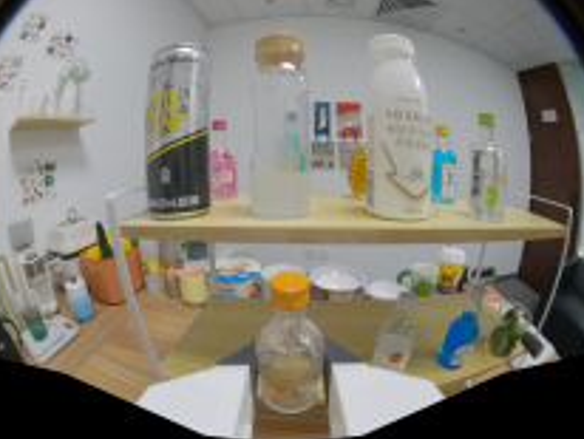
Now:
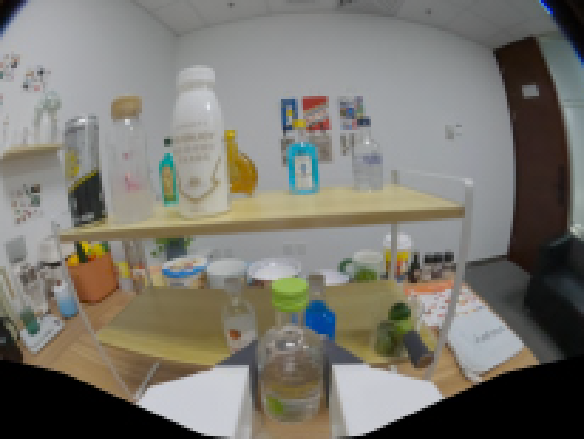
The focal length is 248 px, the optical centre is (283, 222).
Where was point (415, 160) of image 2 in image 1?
hidden
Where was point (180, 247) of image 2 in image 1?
[204, 249]
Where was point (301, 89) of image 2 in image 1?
[336, 93]
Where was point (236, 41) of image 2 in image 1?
hidden
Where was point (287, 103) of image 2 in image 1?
[321, 106]
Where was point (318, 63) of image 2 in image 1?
[354, 69]
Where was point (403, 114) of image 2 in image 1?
[433, 129]
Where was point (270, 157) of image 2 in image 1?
hidden
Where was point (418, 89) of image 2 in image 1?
[448, 105]
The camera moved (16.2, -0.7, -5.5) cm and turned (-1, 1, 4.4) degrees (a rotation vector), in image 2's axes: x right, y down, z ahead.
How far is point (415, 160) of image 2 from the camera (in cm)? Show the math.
Match in image 1: hidden, so can't triangulate
Depth by eye ≈ 187.9 cm
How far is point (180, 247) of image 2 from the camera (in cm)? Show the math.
Match in image 1: (204, 249)
Lens distortion: too large to triangulate
Depth by eye ≈ 144.2 cm
